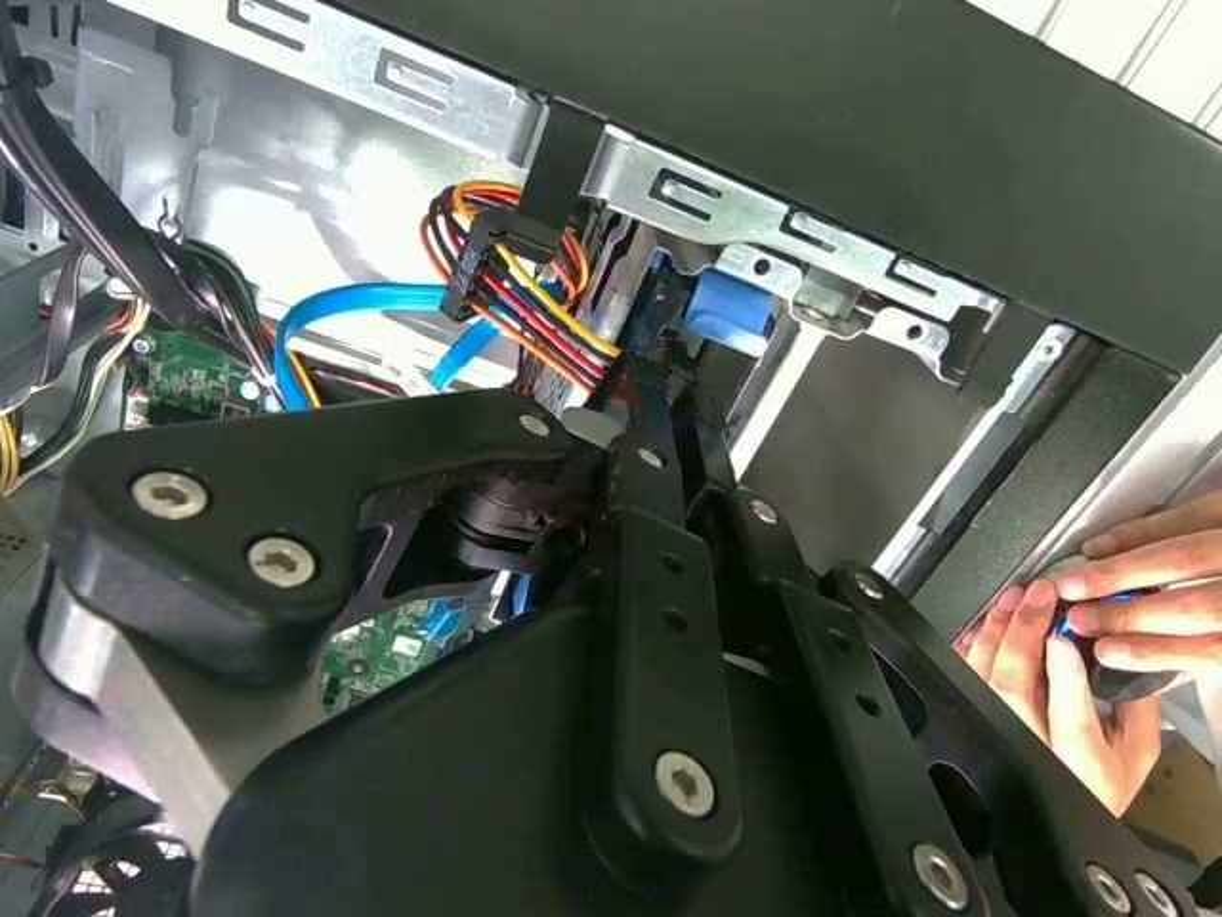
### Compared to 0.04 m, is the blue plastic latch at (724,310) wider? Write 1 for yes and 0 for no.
0

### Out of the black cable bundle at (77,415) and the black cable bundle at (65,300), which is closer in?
The nearer one is the black cable bundle at (65,300).

